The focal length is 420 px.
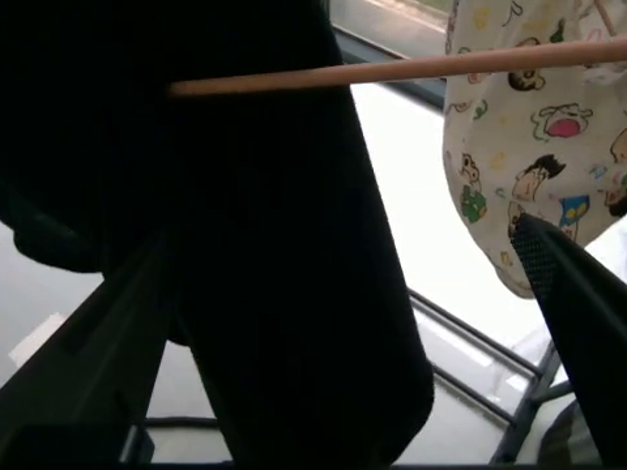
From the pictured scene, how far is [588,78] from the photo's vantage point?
322 mm

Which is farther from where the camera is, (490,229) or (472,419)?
(472,419)

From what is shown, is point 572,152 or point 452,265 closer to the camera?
point 572,152

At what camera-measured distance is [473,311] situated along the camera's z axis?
1.13 metres

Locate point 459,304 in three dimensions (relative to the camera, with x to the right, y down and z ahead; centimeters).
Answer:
(39.7, 19.0, 114.3)

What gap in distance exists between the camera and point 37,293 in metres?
1.16

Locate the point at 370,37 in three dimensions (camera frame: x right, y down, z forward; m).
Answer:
(0.223, -0.768, 1.636)

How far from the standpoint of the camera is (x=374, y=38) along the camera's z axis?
1632mm

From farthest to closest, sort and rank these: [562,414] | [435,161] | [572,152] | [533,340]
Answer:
1. [435,161]
2. [533,340]
3. [562,414]
4. [572,152]

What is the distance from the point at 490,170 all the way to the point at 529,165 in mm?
46

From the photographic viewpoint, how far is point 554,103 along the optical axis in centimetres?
41.2

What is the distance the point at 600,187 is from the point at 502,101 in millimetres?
151

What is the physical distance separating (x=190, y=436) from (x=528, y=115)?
95.2 cm

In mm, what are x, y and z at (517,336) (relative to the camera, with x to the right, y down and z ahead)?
(536, 265, 1096)

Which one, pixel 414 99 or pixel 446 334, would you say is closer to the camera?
pixel 446 334

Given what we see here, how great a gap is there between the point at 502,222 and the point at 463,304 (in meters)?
0.67

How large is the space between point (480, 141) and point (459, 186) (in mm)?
130

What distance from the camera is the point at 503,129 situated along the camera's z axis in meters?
0.45

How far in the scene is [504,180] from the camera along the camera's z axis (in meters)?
0.43

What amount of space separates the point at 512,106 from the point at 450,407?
802mm

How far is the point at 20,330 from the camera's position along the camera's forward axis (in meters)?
1.11

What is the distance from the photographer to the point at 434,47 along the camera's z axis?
1.48 m

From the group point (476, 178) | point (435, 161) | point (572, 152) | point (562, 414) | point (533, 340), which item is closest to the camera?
point (572, 152)
